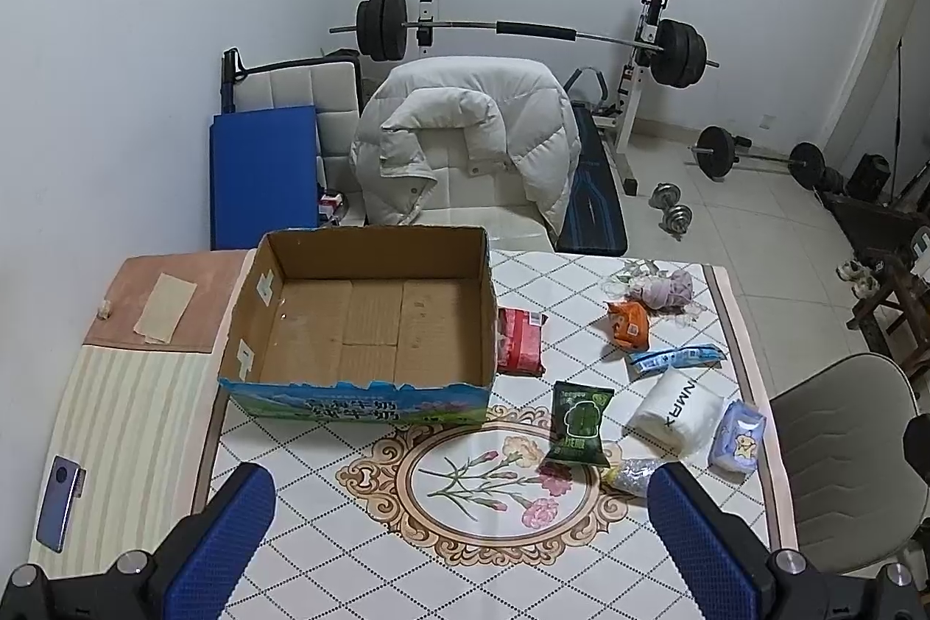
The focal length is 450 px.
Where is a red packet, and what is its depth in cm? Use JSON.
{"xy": [520, 329], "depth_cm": 62.6}
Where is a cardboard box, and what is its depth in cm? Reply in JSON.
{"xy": [373, 322], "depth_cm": 65.6}
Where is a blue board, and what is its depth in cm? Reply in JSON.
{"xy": [266, 150], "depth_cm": 103.8}
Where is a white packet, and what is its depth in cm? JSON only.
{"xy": [680, 412], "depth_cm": 53.2}
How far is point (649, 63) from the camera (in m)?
1.64
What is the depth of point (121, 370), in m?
0.60
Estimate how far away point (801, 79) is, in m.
1.76
